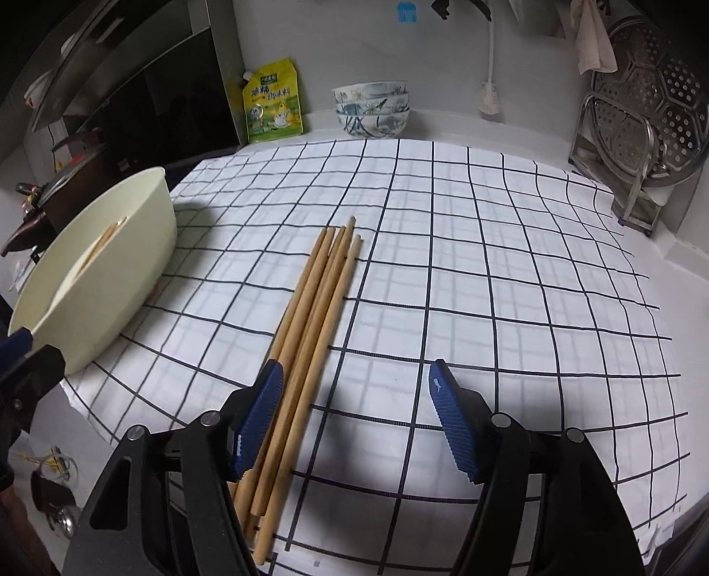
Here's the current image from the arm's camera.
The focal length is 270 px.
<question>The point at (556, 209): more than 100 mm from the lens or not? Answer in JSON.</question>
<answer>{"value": true}</answer>
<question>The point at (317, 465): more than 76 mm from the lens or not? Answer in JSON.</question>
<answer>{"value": true}</answer>
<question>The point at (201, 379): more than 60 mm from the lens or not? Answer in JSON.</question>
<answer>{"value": true}</answer>
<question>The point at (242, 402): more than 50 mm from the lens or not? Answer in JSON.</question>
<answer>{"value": true}</answer>
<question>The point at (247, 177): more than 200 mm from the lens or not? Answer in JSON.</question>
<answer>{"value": true}</answer>
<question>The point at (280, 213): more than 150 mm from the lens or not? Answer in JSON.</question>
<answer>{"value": true}</answer>
